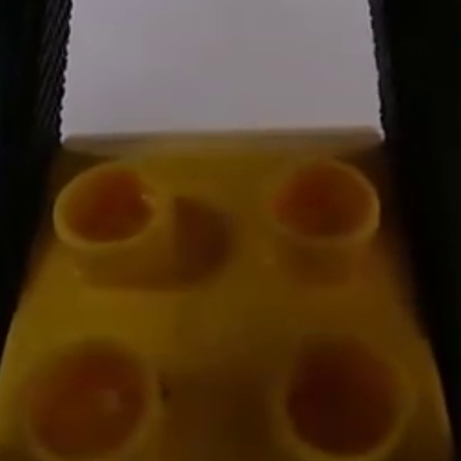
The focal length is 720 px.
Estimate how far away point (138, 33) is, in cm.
17.3
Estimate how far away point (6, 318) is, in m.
0.061
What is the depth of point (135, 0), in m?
0.183
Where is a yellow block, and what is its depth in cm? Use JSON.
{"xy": [218, 414], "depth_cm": 5.0}
